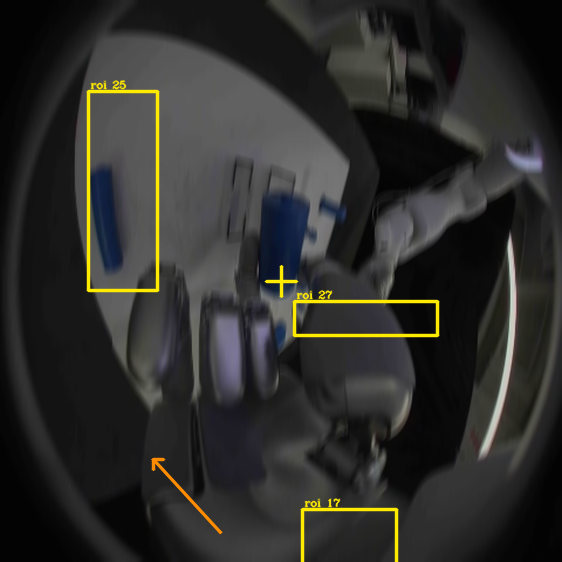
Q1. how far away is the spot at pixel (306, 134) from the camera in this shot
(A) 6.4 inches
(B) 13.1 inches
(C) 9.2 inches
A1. A

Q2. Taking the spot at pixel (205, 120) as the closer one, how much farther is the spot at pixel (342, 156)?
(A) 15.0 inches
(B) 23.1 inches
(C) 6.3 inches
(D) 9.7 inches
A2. C

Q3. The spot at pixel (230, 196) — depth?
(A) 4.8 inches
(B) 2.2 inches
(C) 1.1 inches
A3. A

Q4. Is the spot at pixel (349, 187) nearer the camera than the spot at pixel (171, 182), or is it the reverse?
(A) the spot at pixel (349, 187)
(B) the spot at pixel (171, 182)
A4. B

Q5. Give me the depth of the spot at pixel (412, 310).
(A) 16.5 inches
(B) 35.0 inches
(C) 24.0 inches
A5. C

